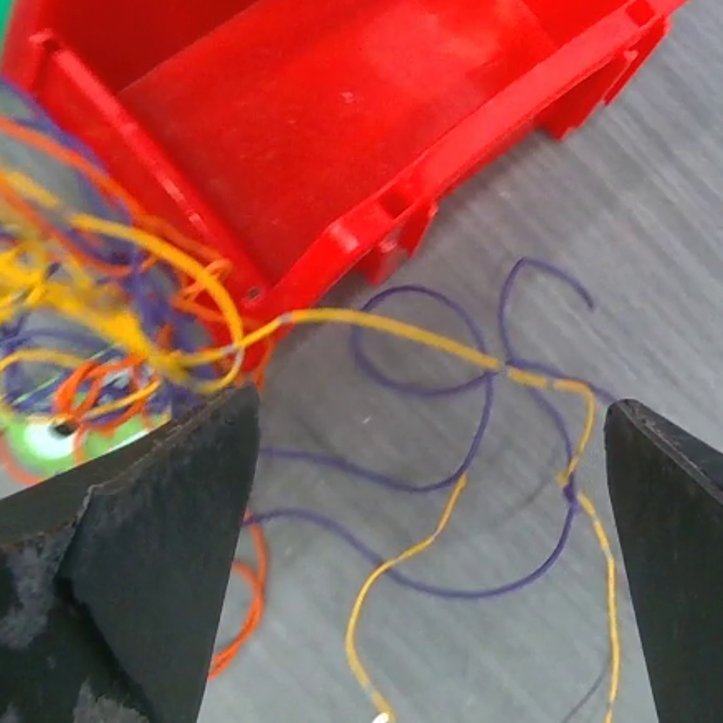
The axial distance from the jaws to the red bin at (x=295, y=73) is 15 centimeters.
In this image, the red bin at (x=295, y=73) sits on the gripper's left.
